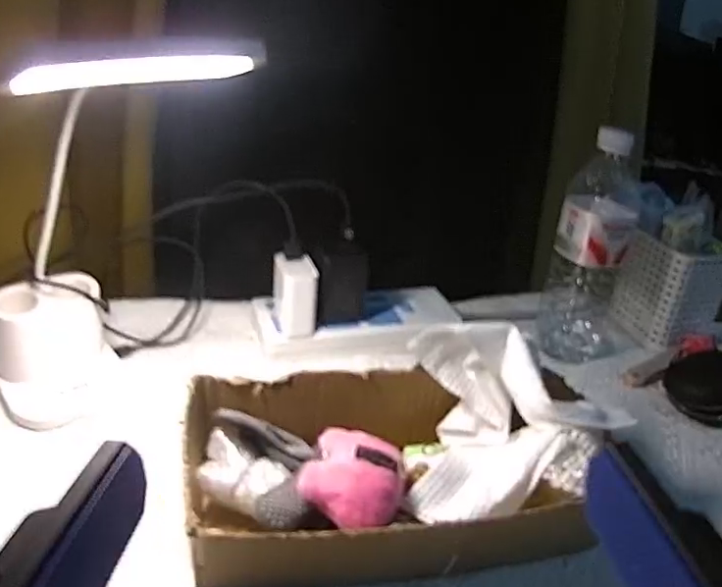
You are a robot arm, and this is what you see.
Camera-to-cardboard box seen at (395, 554) range? Use cm. Answer: 30.1 cm
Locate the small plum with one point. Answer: I'd need a view that shows the small plum, and this one doesn't.
